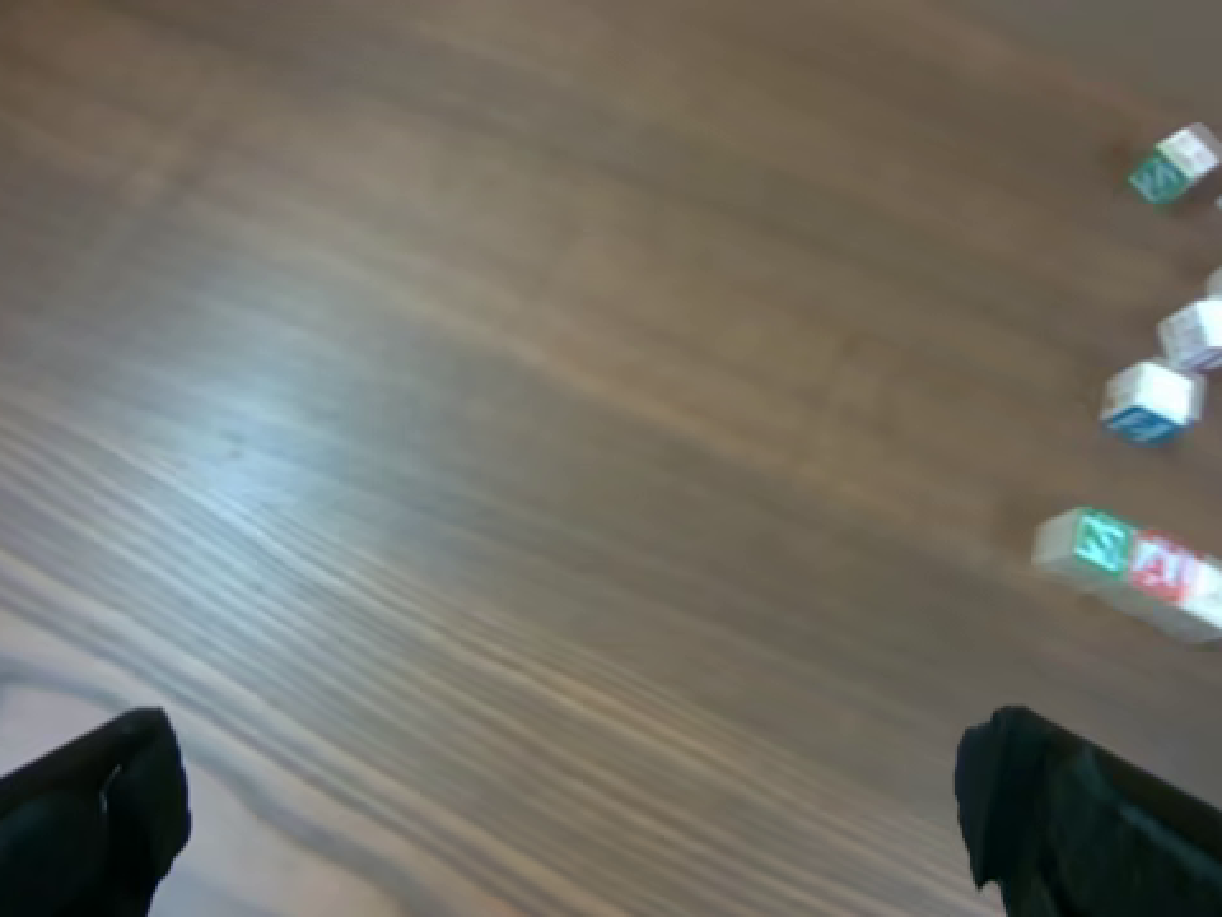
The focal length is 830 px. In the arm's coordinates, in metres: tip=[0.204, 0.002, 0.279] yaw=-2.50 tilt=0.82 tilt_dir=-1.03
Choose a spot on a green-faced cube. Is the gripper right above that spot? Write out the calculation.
Green-faced cube: pixel (1083, 538)
Going straight down, the gripper lands at: (514, 764)
Gap right in the picture ≈ 0.275 m
Gap up in the picture ≈ 0.107 m
Picture right, in the arm's axes = (cos(yaw), sin(yaw)) = (cos(-2.50), sin(-2.50)) = (-0.801, -0.598)
Picture up, in the arm's axes = (-sin(yaw), cos(yaw)) = (0.598, -0.801)
Move = gap right · picture right + gap up · picture up = 0.275 · (-0.801, -0.598) + 0.107 · (0.598, -0.801) = (-0.156, -0.250) m
Target = tip + move = (0.204, 0.002) + (-0.156, -0.250) = (0.048, -0.248) m
Length of the move = √((-0.156)² + (-0.250)²) = 0.295 m
Lined up (within 0.02 m)? 0.295 ≥ 0.02, so no
